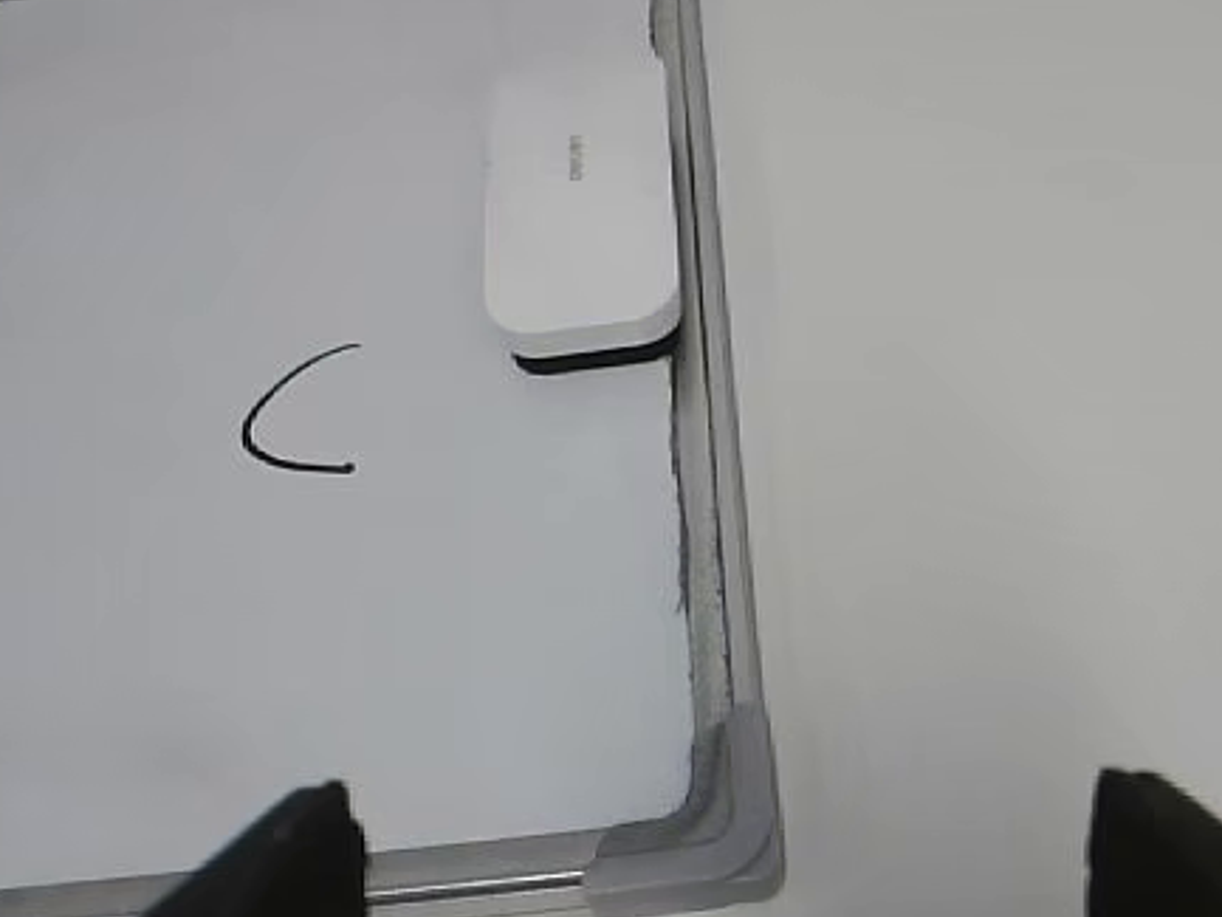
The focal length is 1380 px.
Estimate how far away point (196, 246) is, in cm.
48.3
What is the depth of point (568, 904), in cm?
32.3
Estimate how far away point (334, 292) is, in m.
0.461
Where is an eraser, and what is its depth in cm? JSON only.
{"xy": [577, 213], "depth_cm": 43.9}
